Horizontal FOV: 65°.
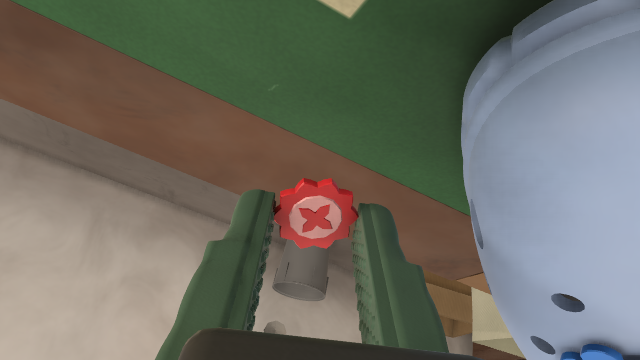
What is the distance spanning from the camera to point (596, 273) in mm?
143

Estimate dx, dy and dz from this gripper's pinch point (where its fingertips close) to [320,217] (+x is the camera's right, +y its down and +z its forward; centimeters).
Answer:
(0.2, -0.1, -1.0)

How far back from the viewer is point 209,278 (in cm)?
11.2

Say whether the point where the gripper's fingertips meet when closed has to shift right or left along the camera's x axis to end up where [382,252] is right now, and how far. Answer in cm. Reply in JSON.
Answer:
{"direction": "right", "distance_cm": 1.9}

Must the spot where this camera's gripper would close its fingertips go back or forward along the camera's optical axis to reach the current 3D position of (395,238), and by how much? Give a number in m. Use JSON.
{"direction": "back", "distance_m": 0.023}

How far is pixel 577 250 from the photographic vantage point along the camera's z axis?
141mm

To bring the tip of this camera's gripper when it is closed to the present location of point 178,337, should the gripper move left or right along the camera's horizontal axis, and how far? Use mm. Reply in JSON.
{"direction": "left", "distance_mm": 24}

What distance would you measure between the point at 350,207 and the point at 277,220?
0.93 inches

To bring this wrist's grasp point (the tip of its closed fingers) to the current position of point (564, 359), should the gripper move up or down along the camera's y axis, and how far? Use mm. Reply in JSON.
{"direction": "down", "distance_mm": 50}

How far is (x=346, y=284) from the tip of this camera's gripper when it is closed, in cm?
247.4

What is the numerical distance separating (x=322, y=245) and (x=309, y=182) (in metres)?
0.025

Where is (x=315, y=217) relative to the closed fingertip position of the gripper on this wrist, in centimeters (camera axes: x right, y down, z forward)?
(0.1, -0.1, -1.0)

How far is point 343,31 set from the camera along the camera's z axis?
0.190 meters

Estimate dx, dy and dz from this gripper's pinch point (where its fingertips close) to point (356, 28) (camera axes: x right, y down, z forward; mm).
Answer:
(16, -70, 19)

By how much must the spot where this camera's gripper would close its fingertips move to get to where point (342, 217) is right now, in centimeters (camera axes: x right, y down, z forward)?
(0.9, -0.1, -0.8)

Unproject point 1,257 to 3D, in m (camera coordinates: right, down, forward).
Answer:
(-1.208, 0.294, 1.894)

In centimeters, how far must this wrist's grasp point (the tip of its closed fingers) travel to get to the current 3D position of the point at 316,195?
1.6

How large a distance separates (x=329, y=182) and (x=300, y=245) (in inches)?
1.02

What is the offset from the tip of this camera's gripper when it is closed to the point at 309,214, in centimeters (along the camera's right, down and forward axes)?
(-0.1, -0.2, -1.1)

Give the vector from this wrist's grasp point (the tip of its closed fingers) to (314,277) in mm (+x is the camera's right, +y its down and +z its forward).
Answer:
(-21, 402, 1959)
